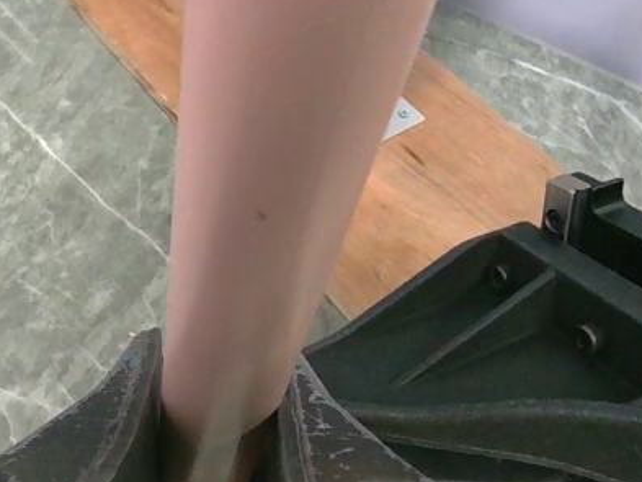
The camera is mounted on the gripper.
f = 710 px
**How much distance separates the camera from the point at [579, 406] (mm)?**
approx. 143mm

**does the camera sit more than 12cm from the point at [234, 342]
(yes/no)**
no

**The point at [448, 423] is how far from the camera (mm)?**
approx. 150mm

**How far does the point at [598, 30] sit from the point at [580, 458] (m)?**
approx. 0.634m

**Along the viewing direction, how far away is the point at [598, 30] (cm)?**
approx. 69.2cm

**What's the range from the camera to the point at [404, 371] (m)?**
approx. 0.164m

